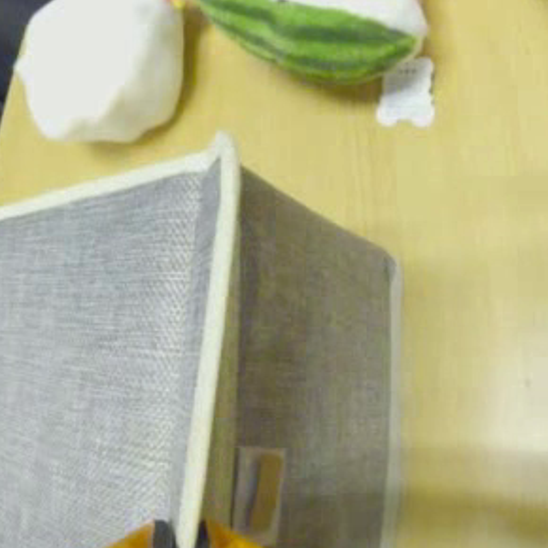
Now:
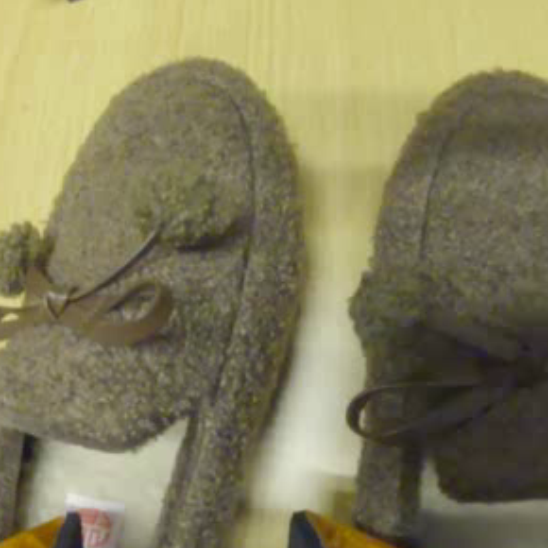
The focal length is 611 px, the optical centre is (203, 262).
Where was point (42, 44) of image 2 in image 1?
out of view
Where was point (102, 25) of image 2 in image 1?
out of view
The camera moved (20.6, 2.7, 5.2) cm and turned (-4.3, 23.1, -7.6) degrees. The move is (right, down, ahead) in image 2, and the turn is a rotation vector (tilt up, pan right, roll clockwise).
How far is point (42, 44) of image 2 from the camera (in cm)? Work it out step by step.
In image 1: out of view, so can't triangulate
Depth ≈ 27.6 cm
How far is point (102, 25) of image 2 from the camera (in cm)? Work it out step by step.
In image 1: out of view, so can't triangulate
Depth ≈ 26.9 cm
